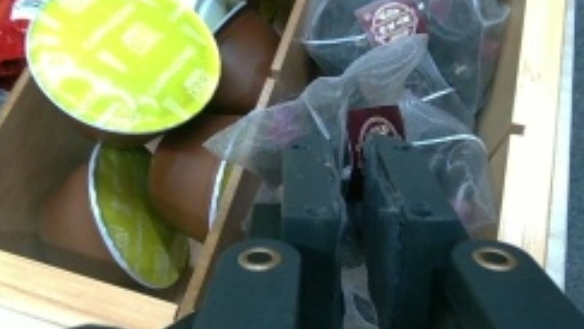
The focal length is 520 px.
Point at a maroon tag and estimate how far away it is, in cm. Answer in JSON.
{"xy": [390, 15], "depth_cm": 17.6}
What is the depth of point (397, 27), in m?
0.17
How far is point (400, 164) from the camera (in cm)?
9.2
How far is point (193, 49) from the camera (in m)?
0.16
